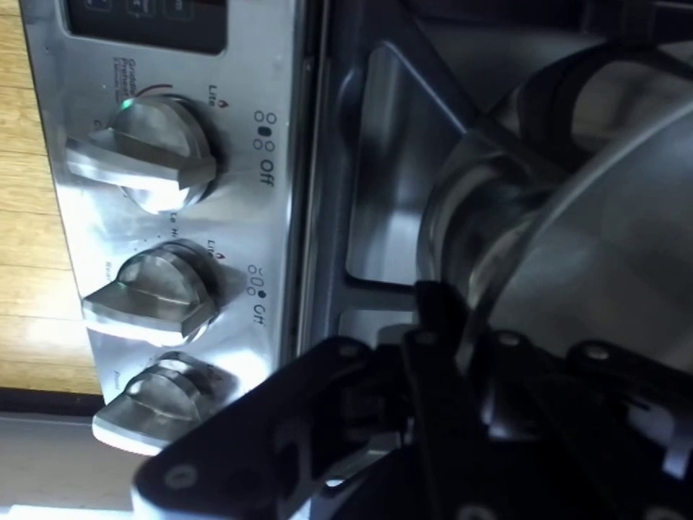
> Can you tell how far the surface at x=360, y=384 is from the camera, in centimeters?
11.6 cm.
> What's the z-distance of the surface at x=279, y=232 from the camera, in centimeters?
Close to 25.5 cm.
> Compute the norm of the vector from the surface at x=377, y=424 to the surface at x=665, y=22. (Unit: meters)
It comes to 0.206 m.
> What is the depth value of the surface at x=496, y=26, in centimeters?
Around 22.9 cm.
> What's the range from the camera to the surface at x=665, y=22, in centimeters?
The depth is 21.9 cm.
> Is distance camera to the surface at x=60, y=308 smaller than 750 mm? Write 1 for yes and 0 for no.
0
